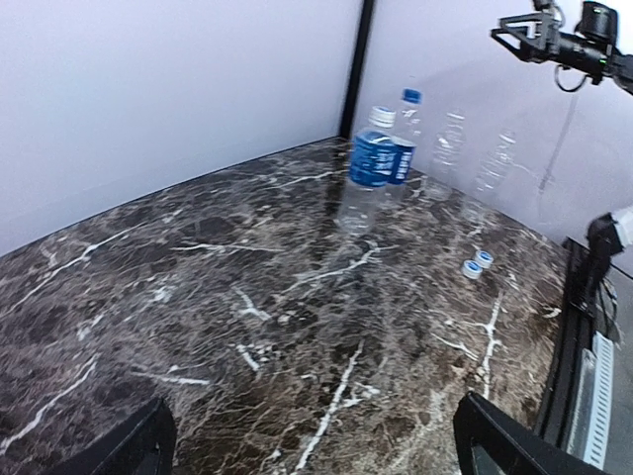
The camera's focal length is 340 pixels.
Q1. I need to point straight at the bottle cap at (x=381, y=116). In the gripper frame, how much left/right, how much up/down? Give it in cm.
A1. 9.8 cm to the right and 6.2 cm up

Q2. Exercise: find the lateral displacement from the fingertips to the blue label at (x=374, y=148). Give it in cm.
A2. 8.9 cm to the right

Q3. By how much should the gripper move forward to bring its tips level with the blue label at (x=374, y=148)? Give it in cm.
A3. 41.8 cm

